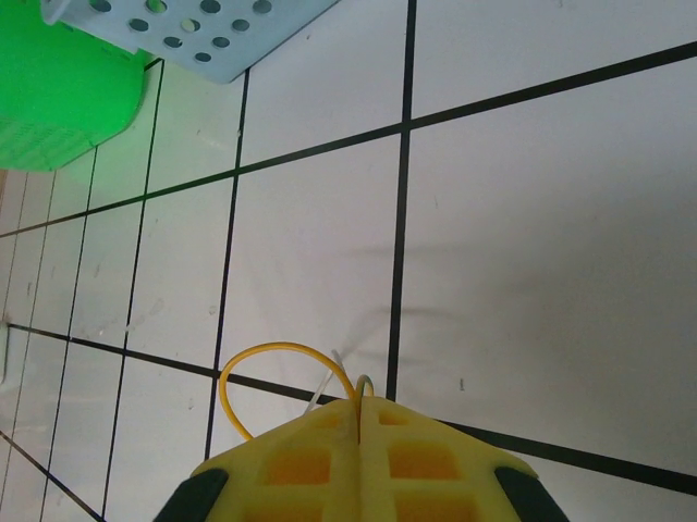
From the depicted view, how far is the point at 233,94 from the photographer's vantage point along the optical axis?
9.01 inches

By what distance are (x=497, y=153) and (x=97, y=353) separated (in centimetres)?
28.8

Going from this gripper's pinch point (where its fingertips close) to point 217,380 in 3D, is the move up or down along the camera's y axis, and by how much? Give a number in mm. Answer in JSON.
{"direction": "down", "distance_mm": 20}

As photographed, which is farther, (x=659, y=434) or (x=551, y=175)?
(x=551, y=175)

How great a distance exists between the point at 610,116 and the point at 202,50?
176 mm

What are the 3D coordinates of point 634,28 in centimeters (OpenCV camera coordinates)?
(7.4, -6.2, 11.1)

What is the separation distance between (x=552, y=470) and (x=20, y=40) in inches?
11.96

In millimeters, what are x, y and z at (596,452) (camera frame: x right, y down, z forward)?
(60, 45, 103)

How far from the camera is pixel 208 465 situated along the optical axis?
6.6cm

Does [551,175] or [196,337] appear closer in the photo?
[551,175]

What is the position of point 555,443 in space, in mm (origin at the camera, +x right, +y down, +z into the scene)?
(53, 45, 109)

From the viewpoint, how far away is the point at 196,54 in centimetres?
20.4

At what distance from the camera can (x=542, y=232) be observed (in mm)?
118

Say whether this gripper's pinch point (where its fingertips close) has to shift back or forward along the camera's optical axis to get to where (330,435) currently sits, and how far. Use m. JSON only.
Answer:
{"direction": "back", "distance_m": 0.019}

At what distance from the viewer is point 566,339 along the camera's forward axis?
111mm

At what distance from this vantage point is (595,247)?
0.11 m

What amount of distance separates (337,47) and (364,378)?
0.14 metres

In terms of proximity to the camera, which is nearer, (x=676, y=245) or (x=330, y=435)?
(x=330, y=435)

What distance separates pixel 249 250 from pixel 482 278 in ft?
0.37

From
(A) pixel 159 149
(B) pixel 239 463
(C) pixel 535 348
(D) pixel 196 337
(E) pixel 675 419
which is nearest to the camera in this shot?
(B) pixel 239 463

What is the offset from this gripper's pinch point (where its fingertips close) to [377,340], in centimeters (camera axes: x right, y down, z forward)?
(0.8, -0.8, 5.5)

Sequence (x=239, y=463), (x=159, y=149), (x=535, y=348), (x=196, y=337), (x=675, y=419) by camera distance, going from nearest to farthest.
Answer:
(x=239, y=463) < (x=675, y=419) < (x=535, y=348) < (x=196, y=337) < (x=159, y=149)

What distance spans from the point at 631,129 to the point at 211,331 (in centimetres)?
18.5

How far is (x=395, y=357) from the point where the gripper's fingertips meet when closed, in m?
0.05

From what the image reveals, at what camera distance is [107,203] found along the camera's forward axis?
1.049ft

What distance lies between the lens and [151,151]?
0.929ft

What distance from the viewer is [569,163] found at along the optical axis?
117mm
